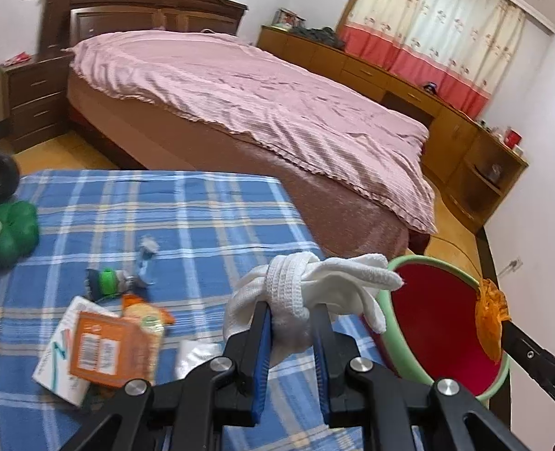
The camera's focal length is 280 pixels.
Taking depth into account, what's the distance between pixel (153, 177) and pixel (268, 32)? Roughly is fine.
3387 mm
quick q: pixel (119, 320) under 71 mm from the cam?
nope
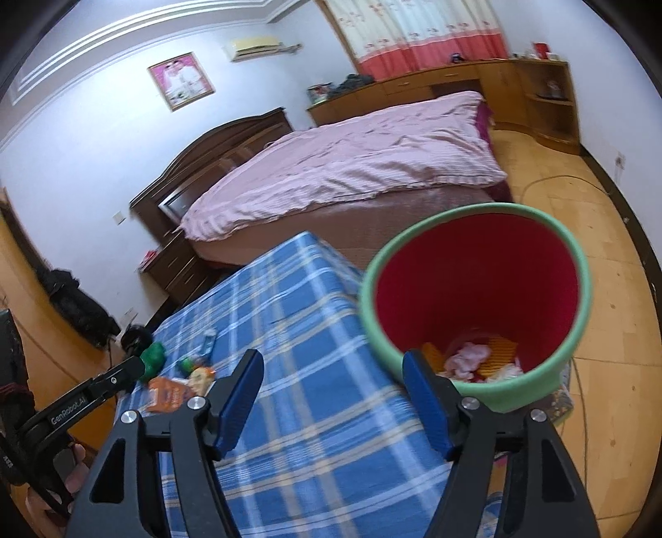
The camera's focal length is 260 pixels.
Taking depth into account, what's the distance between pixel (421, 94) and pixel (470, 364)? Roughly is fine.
2921 mm
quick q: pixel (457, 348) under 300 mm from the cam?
nope
